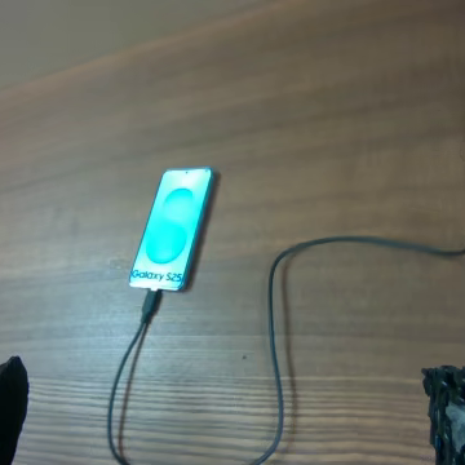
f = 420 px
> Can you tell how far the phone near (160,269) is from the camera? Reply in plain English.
Judging by eye, the phone is 44.5 cm from the camera.
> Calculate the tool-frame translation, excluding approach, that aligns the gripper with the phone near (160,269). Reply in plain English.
The in-plane displacement from the gripper axis to the phone near (160,269) amounts to 7.5 cm left and 15.0 cm down.
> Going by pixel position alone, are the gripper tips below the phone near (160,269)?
Yes.
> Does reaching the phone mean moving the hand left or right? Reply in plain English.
To line up with the phone, the gripper must shift left.
